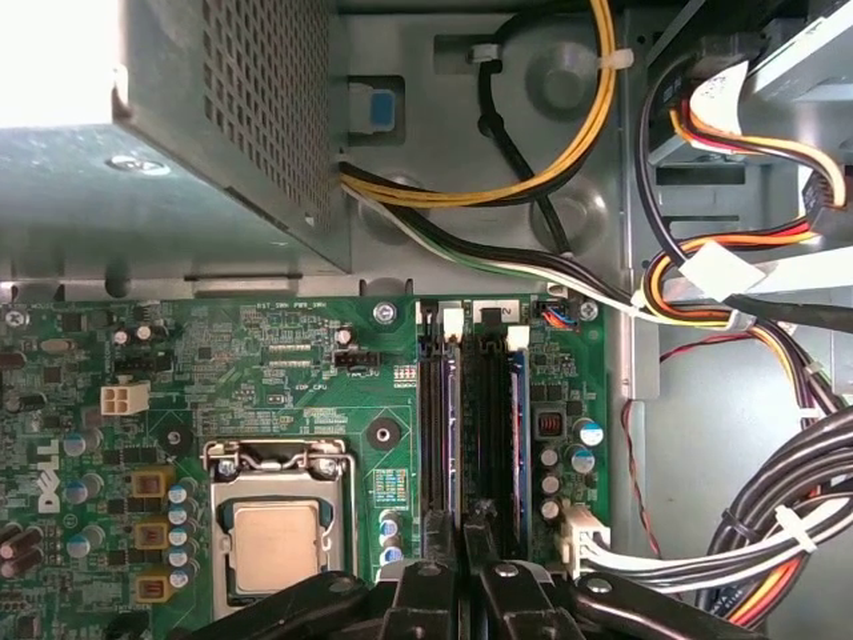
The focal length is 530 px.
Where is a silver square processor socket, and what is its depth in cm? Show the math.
Pixel: (273, 554)
Opposite edges: (230, 548), (320, 546)
Size in pixels = √((320 - 230)² + (548 - 546)²) = 90 px
Actual size ≈ 3.1 cm
Distance = focal length × actual size / size in pixels = 530 × 3.1 / 90 = 18.3 cm
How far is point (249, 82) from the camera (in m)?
0.084
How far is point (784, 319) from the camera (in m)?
0.128
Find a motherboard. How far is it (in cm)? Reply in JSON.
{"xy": [208, 454], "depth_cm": 18.5}
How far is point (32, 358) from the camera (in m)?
0.188
